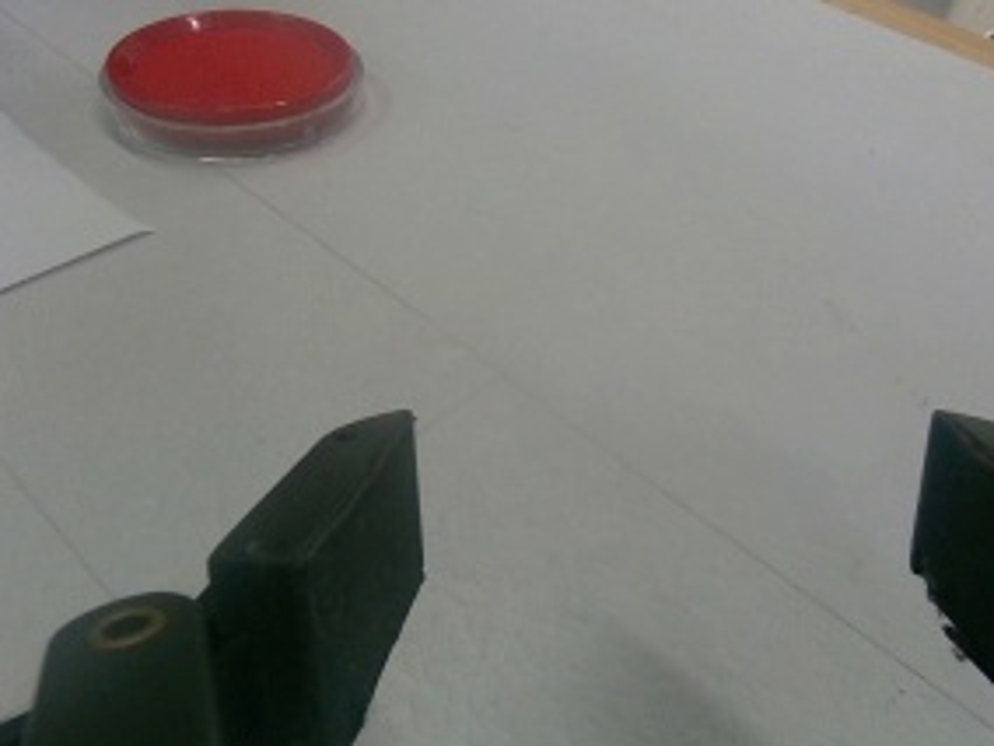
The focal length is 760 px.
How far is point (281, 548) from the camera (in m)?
0.066
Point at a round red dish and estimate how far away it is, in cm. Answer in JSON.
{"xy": [229, 78], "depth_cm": 24.0}
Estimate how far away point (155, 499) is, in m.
0.151
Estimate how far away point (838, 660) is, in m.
0.143
